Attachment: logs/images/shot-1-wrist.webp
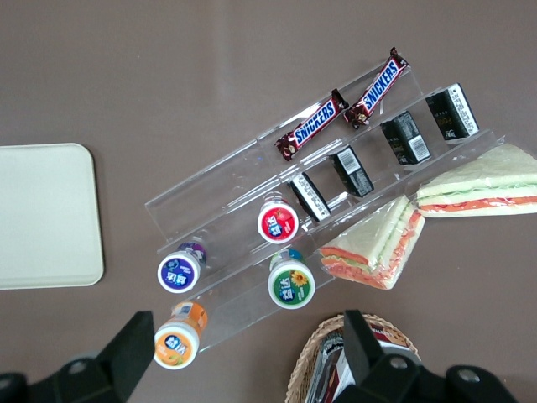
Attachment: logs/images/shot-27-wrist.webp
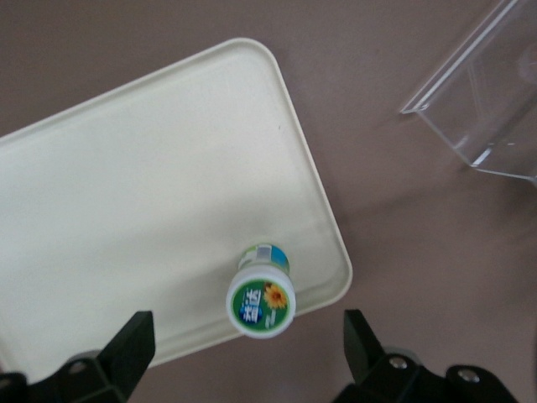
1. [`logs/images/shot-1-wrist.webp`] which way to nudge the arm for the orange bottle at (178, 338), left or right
left
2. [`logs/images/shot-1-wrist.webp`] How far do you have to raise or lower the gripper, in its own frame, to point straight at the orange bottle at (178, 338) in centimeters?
down: 14 centimetres
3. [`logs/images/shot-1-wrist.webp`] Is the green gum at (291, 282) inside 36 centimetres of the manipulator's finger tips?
yes
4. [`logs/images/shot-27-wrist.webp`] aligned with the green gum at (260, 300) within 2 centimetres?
no
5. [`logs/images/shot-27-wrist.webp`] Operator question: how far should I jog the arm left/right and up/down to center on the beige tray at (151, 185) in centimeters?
left: 11 centimetres; up: 5 centimetres
